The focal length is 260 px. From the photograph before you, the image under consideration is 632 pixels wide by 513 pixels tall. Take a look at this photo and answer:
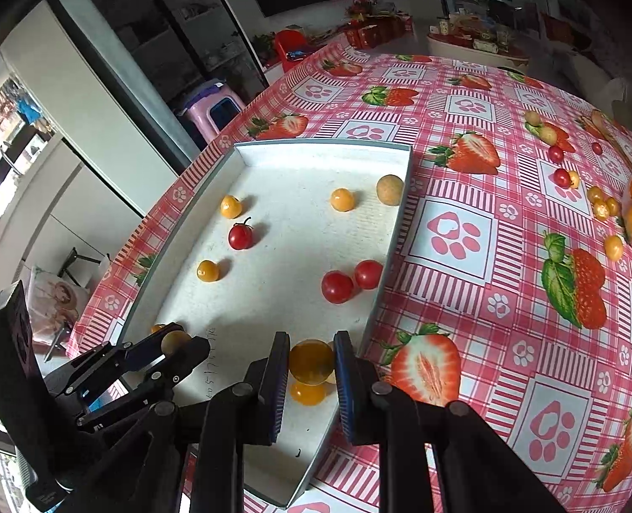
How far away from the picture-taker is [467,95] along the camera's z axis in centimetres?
29.4

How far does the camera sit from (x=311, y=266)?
20.6 cm

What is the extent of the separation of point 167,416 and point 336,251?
17.0 centimetres

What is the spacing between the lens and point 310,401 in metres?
0.141

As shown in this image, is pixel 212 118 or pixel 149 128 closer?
pixel 149 128

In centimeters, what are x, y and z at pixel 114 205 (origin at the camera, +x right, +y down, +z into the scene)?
(-98.9, -27.3, 97.1)

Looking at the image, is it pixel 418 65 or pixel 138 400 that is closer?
pixel 138 400

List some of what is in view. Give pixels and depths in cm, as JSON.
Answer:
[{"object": "orange berry", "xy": [311, 361], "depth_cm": 11.0}]

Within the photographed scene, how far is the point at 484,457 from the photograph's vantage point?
0.043 m

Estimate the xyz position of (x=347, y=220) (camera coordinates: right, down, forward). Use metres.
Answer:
(0.027, -0.032, 0.221)

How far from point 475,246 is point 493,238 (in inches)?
0.76

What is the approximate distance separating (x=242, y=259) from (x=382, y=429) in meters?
0.193

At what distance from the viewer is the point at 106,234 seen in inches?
38.88

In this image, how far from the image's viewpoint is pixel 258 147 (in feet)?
0.919

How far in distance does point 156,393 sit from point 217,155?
287 mm

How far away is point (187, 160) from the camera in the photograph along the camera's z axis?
45.30 inches

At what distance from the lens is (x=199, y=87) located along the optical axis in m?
1.148

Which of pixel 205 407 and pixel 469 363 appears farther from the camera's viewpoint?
pixel 469 363
